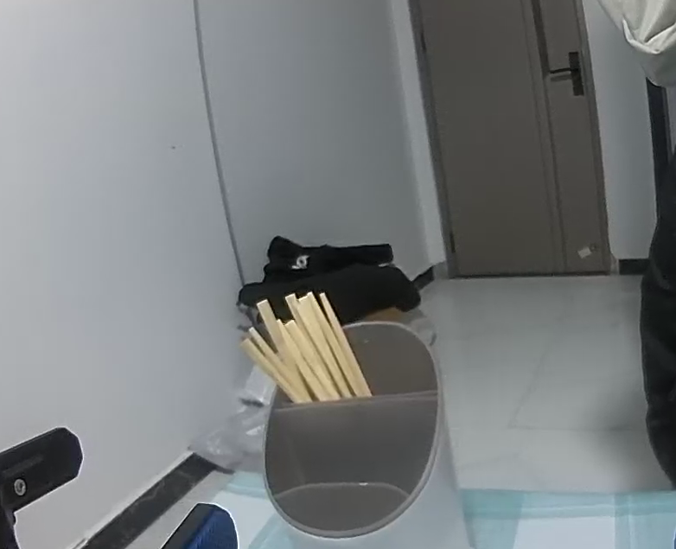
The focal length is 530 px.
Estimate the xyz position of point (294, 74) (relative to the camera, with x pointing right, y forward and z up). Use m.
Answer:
(-0.185, 1.847, 0.724)

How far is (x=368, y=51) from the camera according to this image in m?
2.313

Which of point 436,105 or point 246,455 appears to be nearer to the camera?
point 246,455

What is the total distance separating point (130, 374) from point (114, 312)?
0.499ft

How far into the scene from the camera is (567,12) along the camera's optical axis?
6.989 ft

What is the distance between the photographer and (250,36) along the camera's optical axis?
163.1 centimetres

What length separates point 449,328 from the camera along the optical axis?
6.761 feet

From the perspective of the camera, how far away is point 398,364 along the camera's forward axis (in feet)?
1.052

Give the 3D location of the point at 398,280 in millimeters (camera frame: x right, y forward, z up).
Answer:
(191, 1692, -19)

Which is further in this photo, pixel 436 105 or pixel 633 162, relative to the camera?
pixel 436 105

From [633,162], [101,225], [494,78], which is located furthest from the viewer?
[494,78]

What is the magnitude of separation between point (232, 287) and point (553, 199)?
166.3 centimetres

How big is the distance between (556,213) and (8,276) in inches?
91.04

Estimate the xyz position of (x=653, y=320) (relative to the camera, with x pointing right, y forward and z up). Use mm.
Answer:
(330, 490, -41)

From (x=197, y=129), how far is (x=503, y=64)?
1.610 m

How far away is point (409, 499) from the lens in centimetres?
24.7

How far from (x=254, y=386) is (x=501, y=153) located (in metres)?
1.726

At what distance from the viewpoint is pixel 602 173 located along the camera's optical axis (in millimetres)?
2267

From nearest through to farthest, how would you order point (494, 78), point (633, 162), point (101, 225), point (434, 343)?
point (101, 225), point (434, 343), point (633, 162), point (494, 78)

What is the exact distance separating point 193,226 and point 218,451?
0.598 m

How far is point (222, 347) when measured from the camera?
1494 mm

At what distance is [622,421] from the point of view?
113.1 cm

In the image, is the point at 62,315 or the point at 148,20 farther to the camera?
the point at 148,20
